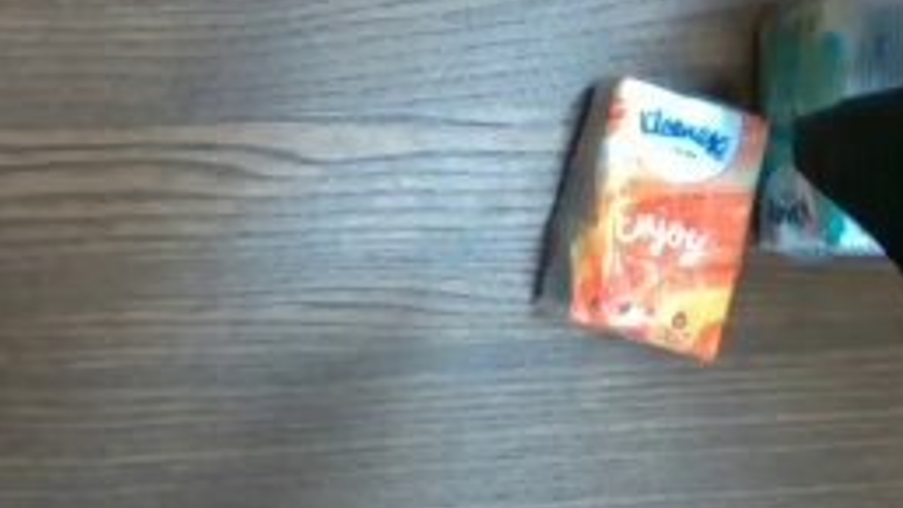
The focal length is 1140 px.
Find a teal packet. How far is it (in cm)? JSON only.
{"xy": [834, 40], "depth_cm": 32.3}
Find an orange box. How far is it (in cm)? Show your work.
Pixel: (663, 173)
Opposite edges: (620, 335), (689, 100)
Span in pixels = sqrt((689 - 620)**2 + (335 - 100)**2) = 245 px
Real span ~ 7.3 cm
Distance = focal length * real span / span in pixels = 1140 * 7.3 / 245 = 34.0 cm
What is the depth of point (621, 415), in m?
0.358
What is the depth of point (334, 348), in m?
0.346
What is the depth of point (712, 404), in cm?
36.3
